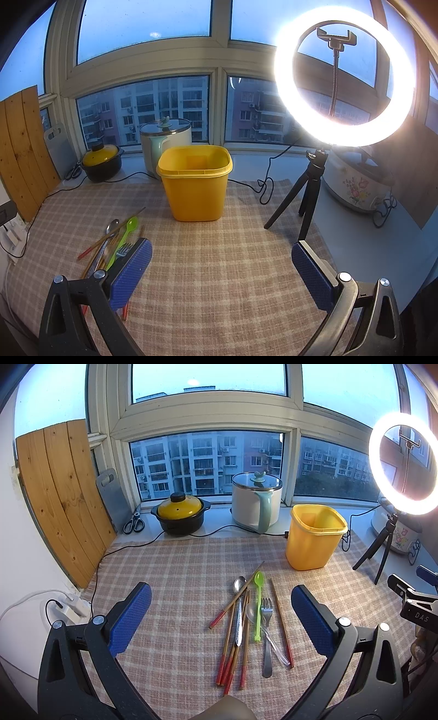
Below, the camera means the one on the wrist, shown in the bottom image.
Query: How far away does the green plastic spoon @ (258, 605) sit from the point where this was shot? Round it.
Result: about 32 cm
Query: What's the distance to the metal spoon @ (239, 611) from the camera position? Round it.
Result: about 32 cm
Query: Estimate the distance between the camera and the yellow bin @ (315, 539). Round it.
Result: about 32 cm
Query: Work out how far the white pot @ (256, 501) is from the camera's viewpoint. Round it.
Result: about 47 cm
